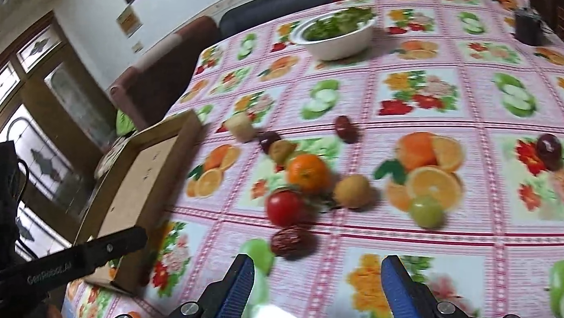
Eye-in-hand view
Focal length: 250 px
### In this picture, how far from the camera is the tomato (mm)?
The camera is 187 millimeters from the tomato.

### Which one is closer to the lens, the green grape or the brown fruit, in this image?
The green grape, I think.

### How far do you reckon the dark red date seen at (291, 241) is from the tomato seen at (285, 207) (mm)?
Looks like 26 millimeters.

